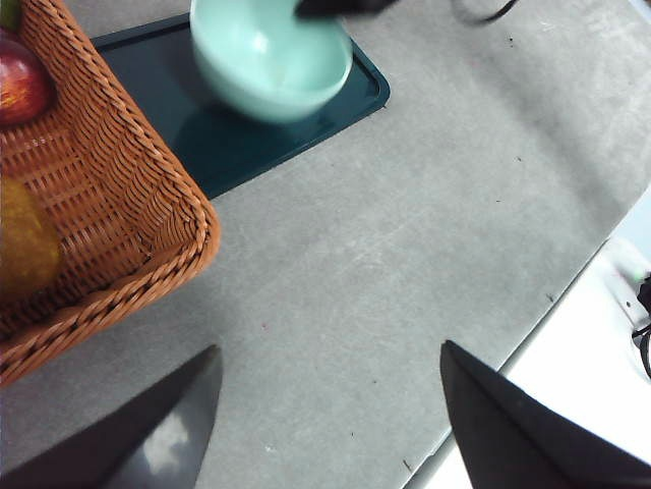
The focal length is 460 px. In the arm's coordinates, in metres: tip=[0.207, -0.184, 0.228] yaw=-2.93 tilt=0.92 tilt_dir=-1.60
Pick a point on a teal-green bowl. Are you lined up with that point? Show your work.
Teal-green bowl: at (275, 65)
Where the gripper would land, going straight down: (235, 449)
Error right in the picture ≈ -0.003 m
Error up in the picture ≈ 0.306 m
Picture right, in the arm's axes = (cos(yaw), sin(yaw)) = (cos(-2.93), sin(-2.93)) = (-0.978, -0.210)
Picture up, in the arm's axes = (-sin(yaw), cos(yaw)) = (0.210, -0.978)
Move = error right × picture right + error up × picture up = -0.003 × (-0.978, -0.210) + 0.306 × (0.210, -0.978) = (0.067, -0.299) m
New position = tip + move = (0.207, -0.184) + (0.067, -0.299) = (0.274, -0.483) m
Distance to move = √(0.067² + (-0.299)²) = 0.306 m
Lined up (within 0.02 m)? 0.306 ≥ 0.02, so no
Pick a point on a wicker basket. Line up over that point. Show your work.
Wicker basket: at (136, 224)
Where the gripper would land, going straight down: (235, 449)
Error right in the picture ≈ -0.085 m
Error up in the picture ≈ 0.135 m
Picture right, in the arm's axes = (cos(yaw), sin(yaw)) = (cos(-2.93), sin(-2.93)) = (-0.978, -0.210)
Picture up, in the arm's axes = (-sin(yaw), cos(yaw)) = (0.210, -0.978)
Move = error right × picture right + error up × picture up = -0.085 × (-0.978, -0.210) + 0.135 × (0.210, -0.978) = (0.111, -0.114) m
New position = tip + move = (0.207, -0.184) + (0.111, -0.114) = (0.318, -0.298) m
Distance to move = √(0.111² + (-0.114)²) = 0.159 m
Lined up before the move (within 0.02 m)? 0.159 ≥ 0.02, so no
